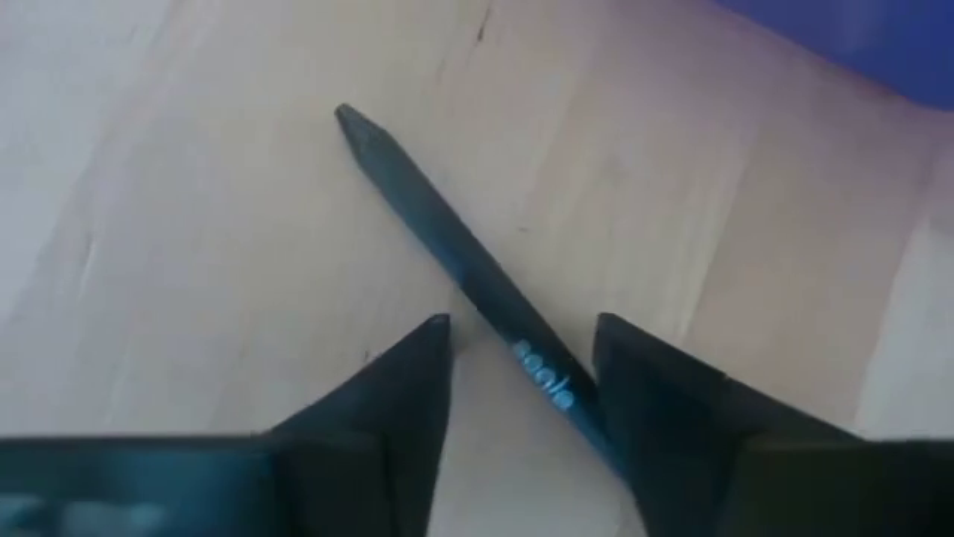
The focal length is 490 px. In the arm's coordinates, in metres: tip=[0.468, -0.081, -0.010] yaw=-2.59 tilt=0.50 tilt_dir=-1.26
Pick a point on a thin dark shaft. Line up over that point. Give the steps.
Thin dark shaft: at (547, 363)
Where the gripper would land: (522, 350)
Error right in the image: about 0.000 m
Error up in the image: about -0.001 m
Image right, in the arm's axes = (cos(yaw), sin(yaw)) = (cos(-2.59), sin(-2.59)) = (-0.852, -0.524)
Image up, in the arm's axes = (-sin(yaw), cos(yaw)) = (0.524, -0.852)
Move = error right * image right + error up * image up = 0.000 * (-0.852, -0.524) + (-0.001) * (0.524, -0.852) = (-0.001, 0.001) m
Goal = tip + move = (0.468, -0.081) + (-0.001, 0.001) = (0.467, -0.080) m
Distance to move = sqrt((-0.001)^2 + 0.001^2) = 0.001 m
Lined up already (within 0.02 m)? 0.001 < 0.02, so yes
